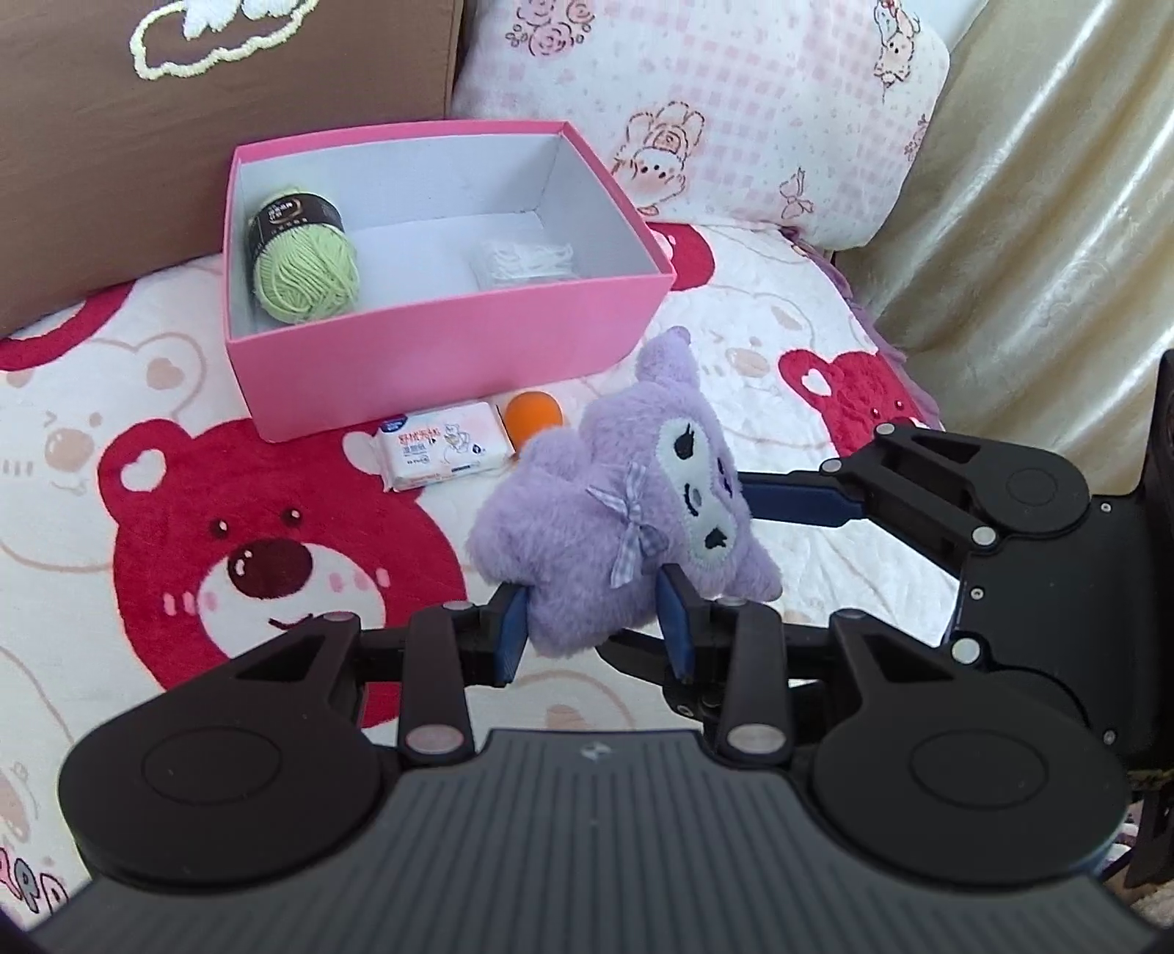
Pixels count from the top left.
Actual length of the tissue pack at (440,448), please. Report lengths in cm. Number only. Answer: 8.3
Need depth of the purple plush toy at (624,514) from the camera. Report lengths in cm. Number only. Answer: 14.9
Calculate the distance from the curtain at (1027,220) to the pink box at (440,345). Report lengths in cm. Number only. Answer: 87.8
